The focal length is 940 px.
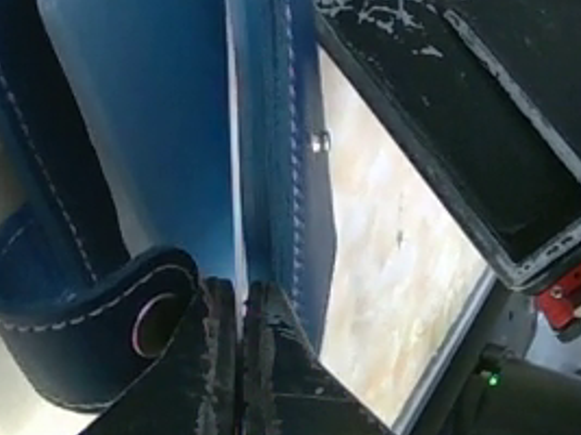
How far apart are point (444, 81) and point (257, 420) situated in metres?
0.113

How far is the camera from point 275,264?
14.2 centimetres

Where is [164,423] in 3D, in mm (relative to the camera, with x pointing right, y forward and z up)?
(-12, 88, -19)

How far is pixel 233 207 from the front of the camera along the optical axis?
0.492ft

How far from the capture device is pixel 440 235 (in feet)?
1.208

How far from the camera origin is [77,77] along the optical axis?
13.9cm

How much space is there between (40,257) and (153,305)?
0.102ft

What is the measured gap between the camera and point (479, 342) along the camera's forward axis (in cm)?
42.6

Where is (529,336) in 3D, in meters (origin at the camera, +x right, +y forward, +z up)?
(0.125, 0.504, -0.062)

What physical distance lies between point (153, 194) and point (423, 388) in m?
0.269

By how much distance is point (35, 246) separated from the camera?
5.92 inches

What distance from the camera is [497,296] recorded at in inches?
17.54

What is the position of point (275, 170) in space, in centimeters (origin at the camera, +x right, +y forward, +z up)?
(-0.3, 14.4, 0.7)

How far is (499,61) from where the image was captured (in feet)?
0.604

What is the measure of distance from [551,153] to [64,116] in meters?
0.097

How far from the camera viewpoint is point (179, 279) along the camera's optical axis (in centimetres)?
13.0

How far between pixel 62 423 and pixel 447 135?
0.309 ft
